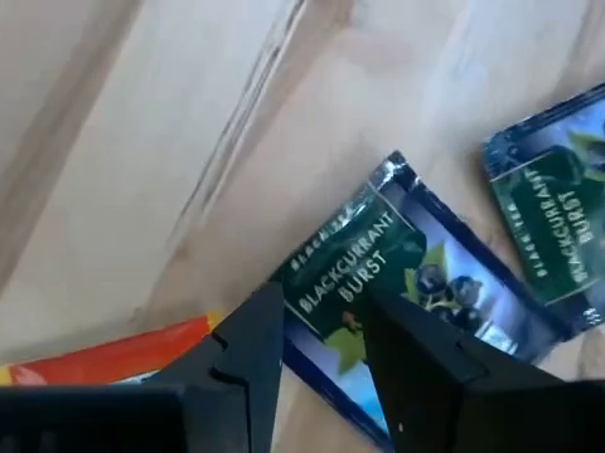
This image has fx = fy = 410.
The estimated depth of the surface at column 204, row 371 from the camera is 6.0 cm.
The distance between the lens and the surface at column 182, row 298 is 11.3 cm.
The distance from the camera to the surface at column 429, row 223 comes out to 11.9 cm.
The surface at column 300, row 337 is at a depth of 11.4 cm.
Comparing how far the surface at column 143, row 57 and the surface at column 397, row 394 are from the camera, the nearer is the surface at column 397, row 394.
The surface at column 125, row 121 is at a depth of 11.3 cm.
